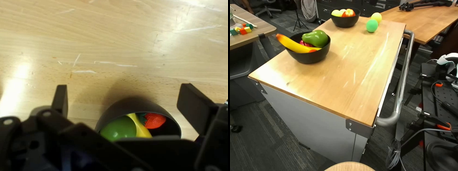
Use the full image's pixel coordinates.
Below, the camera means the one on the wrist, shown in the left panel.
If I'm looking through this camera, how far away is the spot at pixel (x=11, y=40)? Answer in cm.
about 29.8 cm
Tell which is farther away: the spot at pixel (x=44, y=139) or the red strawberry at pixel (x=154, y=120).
the red strawberry at pixel (x=154, y=120)
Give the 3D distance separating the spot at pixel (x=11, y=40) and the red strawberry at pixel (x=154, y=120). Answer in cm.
about 29.6 cm
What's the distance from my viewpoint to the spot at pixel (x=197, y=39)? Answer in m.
about 0.350 m
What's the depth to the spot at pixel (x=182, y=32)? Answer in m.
about 0.337 m
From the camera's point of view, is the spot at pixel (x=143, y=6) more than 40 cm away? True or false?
false
